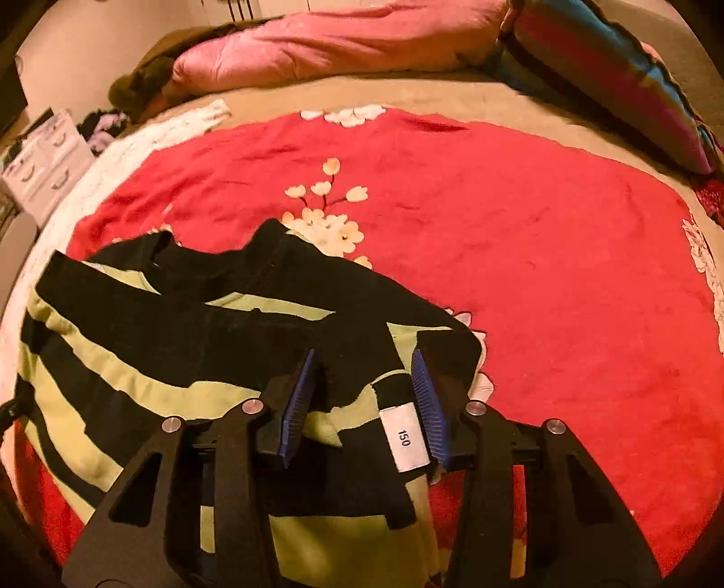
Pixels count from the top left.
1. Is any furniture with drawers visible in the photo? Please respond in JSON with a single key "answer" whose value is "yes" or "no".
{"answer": "yes"}
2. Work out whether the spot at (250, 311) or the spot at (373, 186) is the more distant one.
The spot at (373, 186)
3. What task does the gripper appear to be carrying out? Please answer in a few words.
Handling or folding a garment
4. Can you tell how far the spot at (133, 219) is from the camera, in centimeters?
24 centimetres
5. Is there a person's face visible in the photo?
No, there is no person's face visible in the photo.
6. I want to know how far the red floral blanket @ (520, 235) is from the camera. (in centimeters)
17 centimetres
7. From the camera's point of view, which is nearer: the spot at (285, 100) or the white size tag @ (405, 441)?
The white size tag @ (405, 441)
